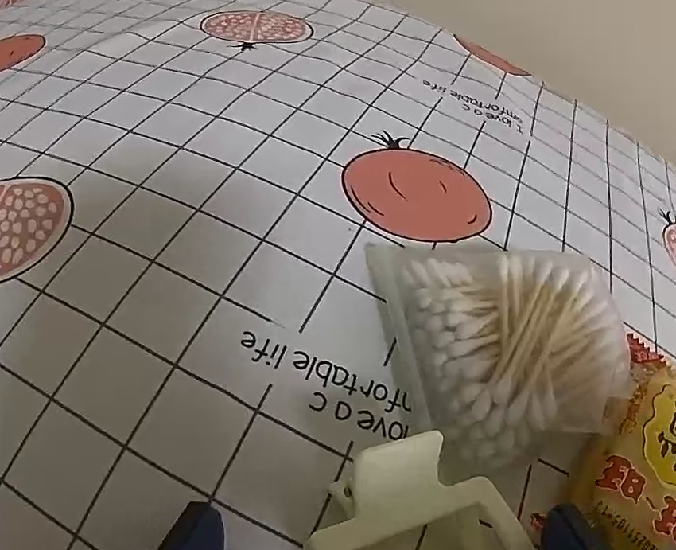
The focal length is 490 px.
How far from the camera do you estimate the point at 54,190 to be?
0.178 meters

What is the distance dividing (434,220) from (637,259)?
0.125 m

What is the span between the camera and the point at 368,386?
0.494 ft

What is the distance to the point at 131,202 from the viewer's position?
0.590ft

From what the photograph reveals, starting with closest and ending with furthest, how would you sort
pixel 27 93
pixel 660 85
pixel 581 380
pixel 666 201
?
pixel 581 380
pixel 27 93
pixel 666 201
pixel 660 85

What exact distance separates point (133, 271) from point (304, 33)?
0.220 m

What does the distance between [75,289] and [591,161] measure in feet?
0.978

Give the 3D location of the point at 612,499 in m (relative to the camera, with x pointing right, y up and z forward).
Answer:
(0.083, -0.064, 0.118)

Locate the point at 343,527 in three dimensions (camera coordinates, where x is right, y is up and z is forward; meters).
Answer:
(0.001, -0.057, 0.100)

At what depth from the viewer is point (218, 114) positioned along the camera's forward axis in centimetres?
22.6

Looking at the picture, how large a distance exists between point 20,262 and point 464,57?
1.001ft

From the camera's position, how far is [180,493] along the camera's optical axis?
11.8cm

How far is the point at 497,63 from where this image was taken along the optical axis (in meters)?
0.340

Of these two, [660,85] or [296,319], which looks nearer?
[296,319]

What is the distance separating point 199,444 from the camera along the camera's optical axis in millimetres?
128

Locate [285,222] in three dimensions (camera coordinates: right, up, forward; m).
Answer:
(-0.020, 0.021, 0.188)

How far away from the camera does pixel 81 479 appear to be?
0.114m

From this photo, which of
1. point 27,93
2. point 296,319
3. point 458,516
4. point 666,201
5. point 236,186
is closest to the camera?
point 458,516

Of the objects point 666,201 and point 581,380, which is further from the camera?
point 666,201

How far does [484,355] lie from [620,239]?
0.518 ft

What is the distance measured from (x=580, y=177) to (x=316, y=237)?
0.180 meters

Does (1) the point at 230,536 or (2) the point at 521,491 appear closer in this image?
(1) the point at 230,536

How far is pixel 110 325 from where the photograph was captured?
0.478 feet
